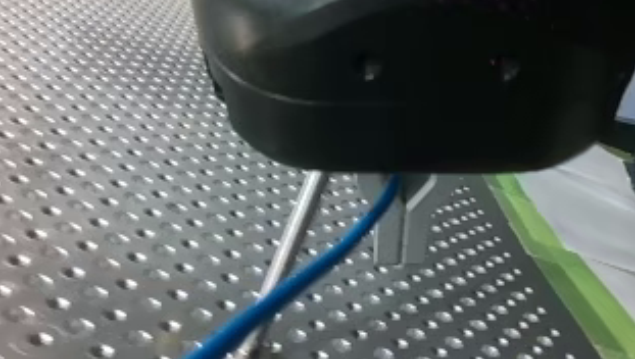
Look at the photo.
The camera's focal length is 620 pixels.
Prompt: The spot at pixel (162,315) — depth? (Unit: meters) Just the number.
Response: 0.240

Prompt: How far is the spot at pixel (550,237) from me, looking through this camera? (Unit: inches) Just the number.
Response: 18.0

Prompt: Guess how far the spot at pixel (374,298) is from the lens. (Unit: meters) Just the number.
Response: 0.302

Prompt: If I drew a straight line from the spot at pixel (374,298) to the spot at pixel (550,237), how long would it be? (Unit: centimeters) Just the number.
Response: 21.4

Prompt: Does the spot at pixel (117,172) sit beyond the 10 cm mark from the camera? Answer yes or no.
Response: yes

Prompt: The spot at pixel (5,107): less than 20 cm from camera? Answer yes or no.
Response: no

